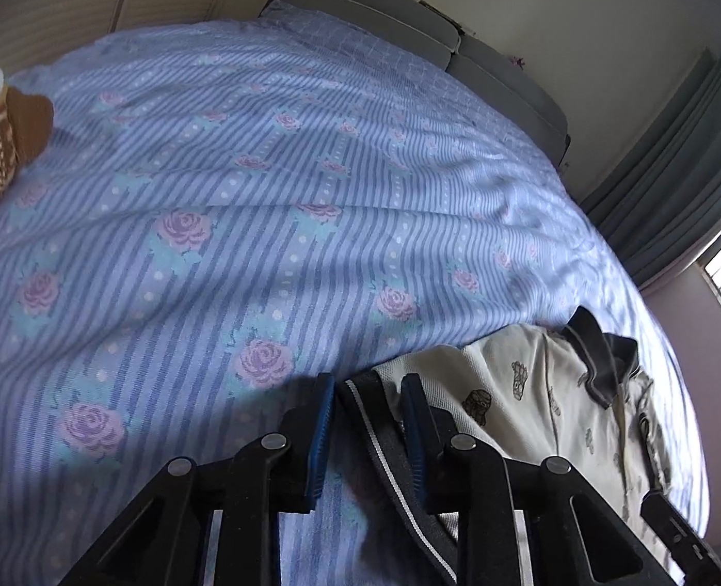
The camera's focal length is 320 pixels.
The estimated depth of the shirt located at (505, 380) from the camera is 15.5 cm.
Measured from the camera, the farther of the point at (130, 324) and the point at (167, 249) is the point at (167, 249).
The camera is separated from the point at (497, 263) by 23.4 cm.
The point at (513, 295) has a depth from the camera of 21.2 cm.
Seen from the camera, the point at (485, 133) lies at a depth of 72.1 cm.
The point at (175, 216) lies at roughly 12.2 cm from the camera.
